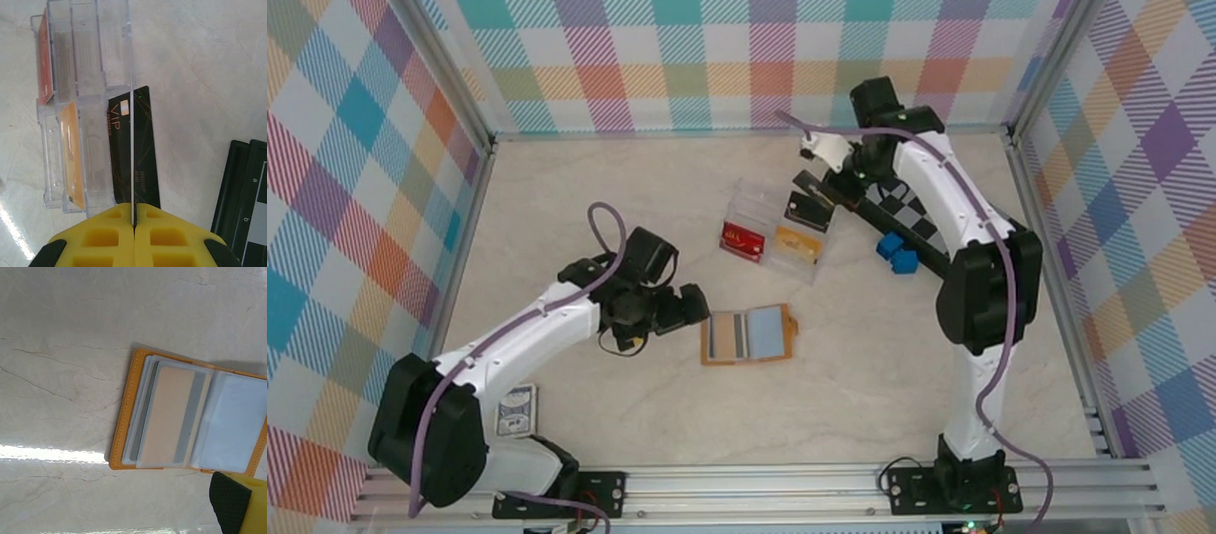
[INFO] the card holder at pixel [193, 417] ahead of fingertips along the gripper's pointing direction: 10.1 cm
[INFO] distance from fingertips to the tan card at pixel [167, 417]: 11.1 cm
[INFO] the card holder at pixel [193, 417] left/right of gripper: right
